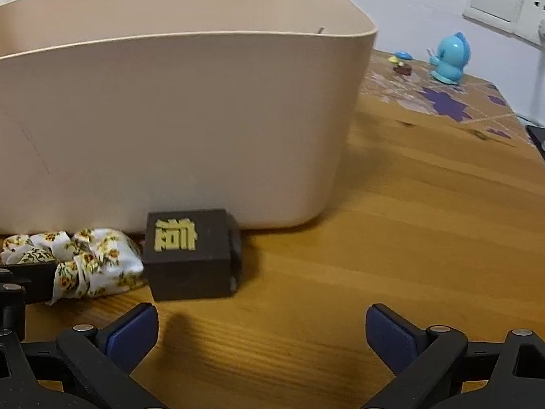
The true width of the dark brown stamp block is 1.8 in.
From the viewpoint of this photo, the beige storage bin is 5.8 in away.
